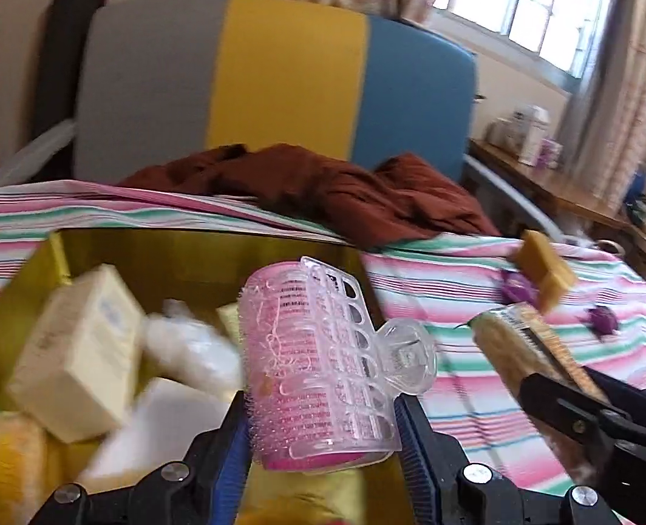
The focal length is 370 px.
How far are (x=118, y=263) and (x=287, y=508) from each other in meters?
0.256

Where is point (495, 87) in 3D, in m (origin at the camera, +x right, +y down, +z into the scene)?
(0.685, -0.728, 1.278)

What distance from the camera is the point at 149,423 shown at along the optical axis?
173 mm

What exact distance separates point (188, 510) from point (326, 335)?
6.5 centimetres

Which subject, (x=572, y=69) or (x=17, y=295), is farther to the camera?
(x=572, y=69)

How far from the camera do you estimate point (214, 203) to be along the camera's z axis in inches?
17.36

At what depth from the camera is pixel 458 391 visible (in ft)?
0.880

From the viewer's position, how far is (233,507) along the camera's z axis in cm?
7.5

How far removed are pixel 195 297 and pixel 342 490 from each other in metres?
0.196

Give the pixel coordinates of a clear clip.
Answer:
[320,358]

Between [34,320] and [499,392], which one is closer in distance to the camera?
[34,320]

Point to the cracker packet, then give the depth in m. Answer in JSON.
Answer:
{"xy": [515, 346], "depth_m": 0.151}

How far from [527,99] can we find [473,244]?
1260 mm

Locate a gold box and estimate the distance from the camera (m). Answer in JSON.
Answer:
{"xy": [23, 291], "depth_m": 0.219}

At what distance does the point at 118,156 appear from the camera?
84.9 cm

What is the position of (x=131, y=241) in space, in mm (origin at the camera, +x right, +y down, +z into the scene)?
(-161, -21, 287)

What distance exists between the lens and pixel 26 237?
335 millimetres

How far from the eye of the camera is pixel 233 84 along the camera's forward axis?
2.783 ft

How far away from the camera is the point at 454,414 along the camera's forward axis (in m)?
0.248

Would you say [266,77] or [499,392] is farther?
[266,77]
